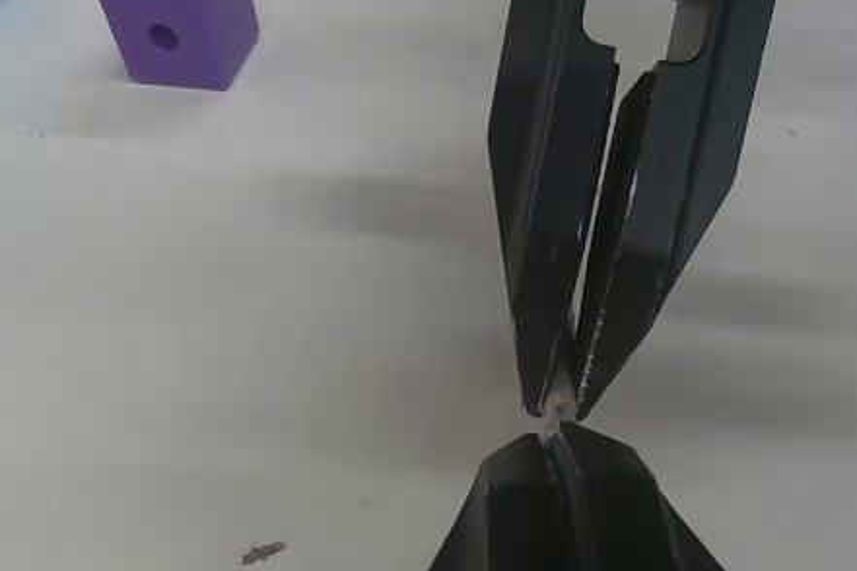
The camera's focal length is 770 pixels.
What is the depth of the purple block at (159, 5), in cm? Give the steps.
Actual size ≈ 4.0 cm
Endpoints: (100, 1), (255, 14)
Size in pixels = √((255 - 100)² + (14 - 1)²) = 156 px
Distance = focal length × actual size / size in pixels = 770 × 4.0 / 156 = 19.7 cm
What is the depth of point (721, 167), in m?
0.101
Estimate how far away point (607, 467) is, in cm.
8.1
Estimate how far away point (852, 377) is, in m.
0.147
